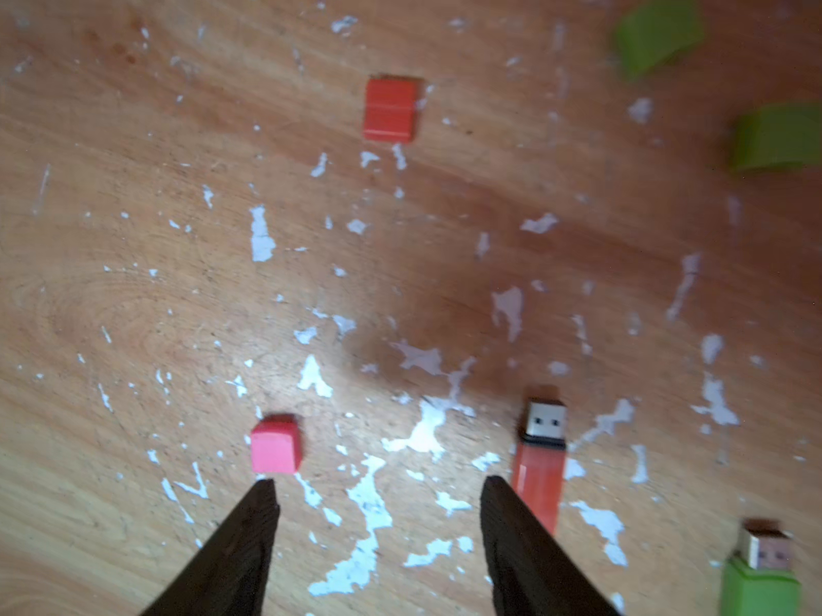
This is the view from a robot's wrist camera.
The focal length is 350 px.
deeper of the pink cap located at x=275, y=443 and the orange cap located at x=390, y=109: the pink cap
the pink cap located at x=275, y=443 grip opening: 2 cm
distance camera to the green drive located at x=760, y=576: 13 cm
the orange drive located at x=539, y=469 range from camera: 13 cm
